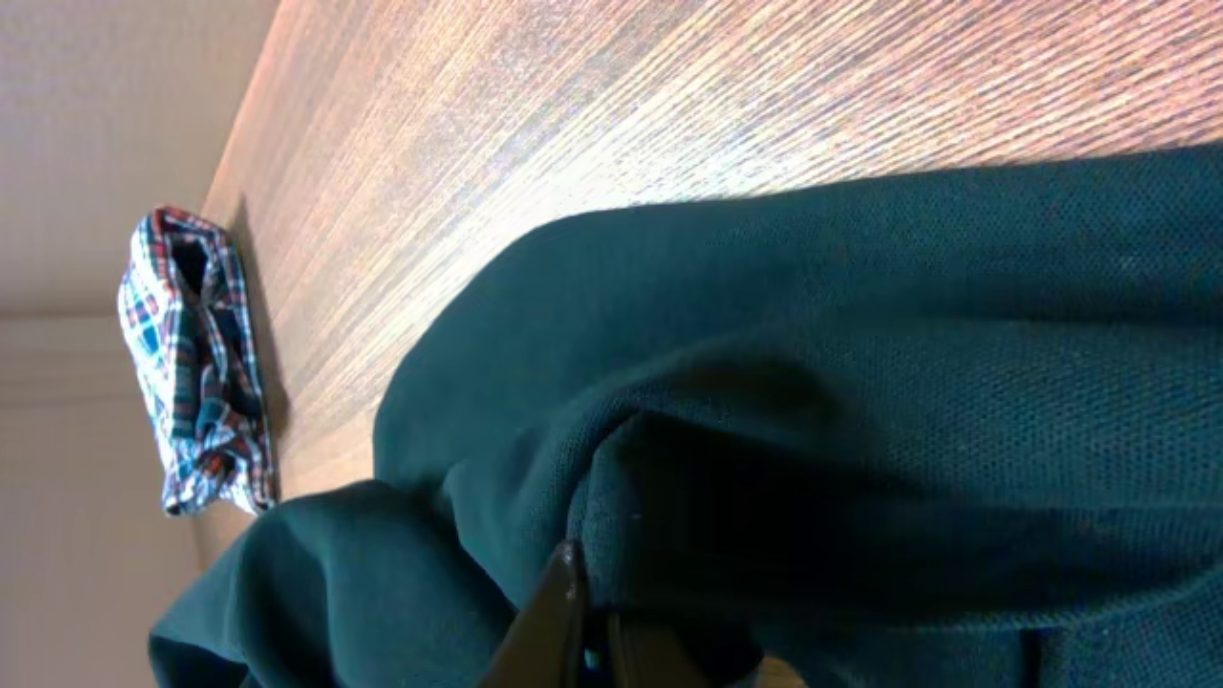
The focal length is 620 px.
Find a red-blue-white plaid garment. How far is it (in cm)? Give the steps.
Pixel: (184, 314)
Endpoints: (167, 207), (214, 497)
Apparent size = sqrt((214 - 167)**2 + (497 - 207)**2) = 294 px
Physical size ~ 23.7 cm
Distance = focal length * physical size / apparent size = 620 * 23.7 / 294 = 50.0 cm
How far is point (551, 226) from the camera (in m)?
0.20
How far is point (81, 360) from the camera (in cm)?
75.4
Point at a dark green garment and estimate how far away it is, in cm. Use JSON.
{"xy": [847, 394], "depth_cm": 11.4}
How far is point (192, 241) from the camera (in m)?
0.50
